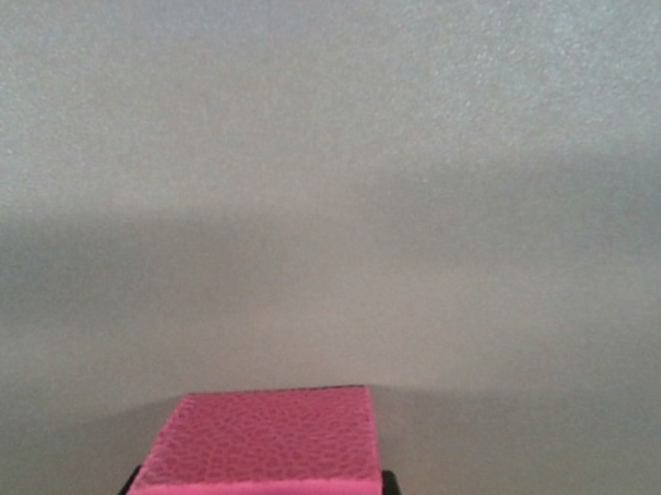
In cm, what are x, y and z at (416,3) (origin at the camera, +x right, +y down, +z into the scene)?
(2.3, -6.6, 16.6)

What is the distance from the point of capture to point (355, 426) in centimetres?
15.4

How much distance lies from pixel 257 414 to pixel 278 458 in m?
0.027

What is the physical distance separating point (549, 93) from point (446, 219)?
4.5cm

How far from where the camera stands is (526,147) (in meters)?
0.174

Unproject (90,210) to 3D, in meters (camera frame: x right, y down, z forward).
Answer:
(-0.071, -0.011, 0.170)

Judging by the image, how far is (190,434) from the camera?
0.151 metres

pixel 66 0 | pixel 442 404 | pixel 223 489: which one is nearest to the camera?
pixel 223 489

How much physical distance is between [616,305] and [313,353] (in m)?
0.095

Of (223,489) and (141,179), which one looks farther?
(141,179)

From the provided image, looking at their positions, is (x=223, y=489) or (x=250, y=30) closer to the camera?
(x=223, y=489)

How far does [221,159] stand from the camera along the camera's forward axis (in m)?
0.170

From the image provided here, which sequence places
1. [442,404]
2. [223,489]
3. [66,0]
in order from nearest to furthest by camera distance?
[223,489] → [66,0] → [442,404]

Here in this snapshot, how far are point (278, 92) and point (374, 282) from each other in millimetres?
62

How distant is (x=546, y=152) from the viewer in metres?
0.174

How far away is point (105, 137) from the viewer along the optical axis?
0.167m

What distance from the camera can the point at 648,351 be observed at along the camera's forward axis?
186mm

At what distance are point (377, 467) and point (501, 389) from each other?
68 mm

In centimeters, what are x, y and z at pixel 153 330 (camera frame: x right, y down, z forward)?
(-5.5, 2.6, 17.7)

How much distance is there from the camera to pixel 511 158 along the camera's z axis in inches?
6.85

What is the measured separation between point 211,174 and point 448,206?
0.070 metres

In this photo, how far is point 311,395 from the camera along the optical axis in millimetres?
177
